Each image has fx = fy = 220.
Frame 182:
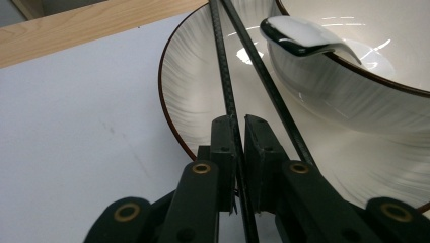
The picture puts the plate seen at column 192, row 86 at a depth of 148 mm.
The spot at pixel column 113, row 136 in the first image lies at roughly 145 mm from the camera.
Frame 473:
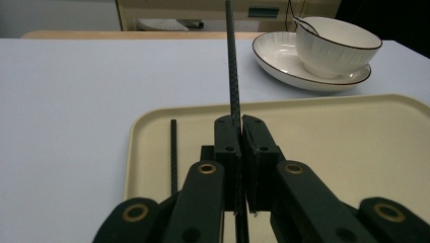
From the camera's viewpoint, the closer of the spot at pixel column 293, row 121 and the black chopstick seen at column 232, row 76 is the black chopstick seen at column 232, row 76.
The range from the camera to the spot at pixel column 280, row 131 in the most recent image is 245 mm.
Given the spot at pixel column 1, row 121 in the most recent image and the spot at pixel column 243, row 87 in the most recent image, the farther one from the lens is the spot at pixel column 243, row 87 in the most recent image.
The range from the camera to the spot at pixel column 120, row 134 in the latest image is 225 mm.
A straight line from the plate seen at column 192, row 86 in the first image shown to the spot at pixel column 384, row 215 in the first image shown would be 119 mm long.
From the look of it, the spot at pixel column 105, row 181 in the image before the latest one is 129 mm from the camera.
